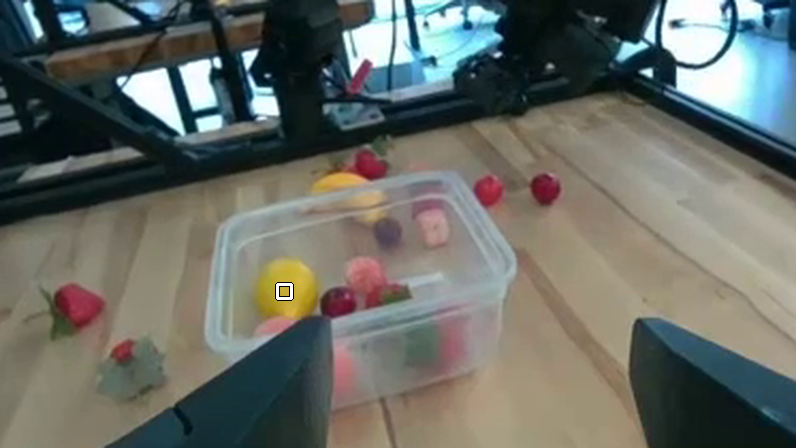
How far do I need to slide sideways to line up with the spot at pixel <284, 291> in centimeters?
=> left: 10.6
